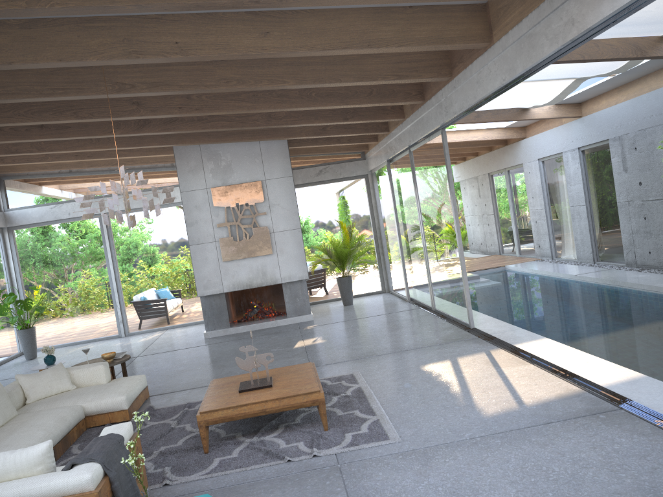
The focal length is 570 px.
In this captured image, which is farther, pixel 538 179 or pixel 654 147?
pixel 538 179

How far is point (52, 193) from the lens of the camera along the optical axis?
39.8 ft

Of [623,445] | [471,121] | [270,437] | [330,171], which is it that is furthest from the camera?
[330,171]

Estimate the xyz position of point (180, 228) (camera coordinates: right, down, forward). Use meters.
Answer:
(-3.26, -0.43, 12.42)

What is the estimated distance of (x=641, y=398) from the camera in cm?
442

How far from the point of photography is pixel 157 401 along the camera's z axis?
6.55 m

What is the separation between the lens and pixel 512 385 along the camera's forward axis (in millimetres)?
5202

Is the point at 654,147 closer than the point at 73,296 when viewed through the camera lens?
Yes

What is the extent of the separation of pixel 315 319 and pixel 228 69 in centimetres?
553

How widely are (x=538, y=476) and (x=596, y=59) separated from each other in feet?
19.6

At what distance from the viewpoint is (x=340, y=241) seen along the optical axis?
42.0 ft

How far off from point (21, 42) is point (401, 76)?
12.4ft

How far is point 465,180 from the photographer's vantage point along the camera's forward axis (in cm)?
1906

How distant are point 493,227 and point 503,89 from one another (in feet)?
40.0

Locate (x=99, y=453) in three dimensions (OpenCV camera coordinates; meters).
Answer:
(-1.40, 1.24, 3.47)

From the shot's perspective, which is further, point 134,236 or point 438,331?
point 134,236

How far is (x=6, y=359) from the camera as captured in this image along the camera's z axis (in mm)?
11281

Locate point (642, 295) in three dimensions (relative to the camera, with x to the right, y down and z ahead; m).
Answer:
(4.64, 0.70, 8.56)

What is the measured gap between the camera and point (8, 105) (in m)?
7.17

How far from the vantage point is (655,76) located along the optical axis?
9.57 meters

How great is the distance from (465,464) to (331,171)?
948cm

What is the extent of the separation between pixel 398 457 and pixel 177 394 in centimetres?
355

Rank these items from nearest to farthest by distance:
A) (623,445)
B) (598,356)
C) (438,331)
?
1. (623,445)
2. (598,356)
3. (438,331)
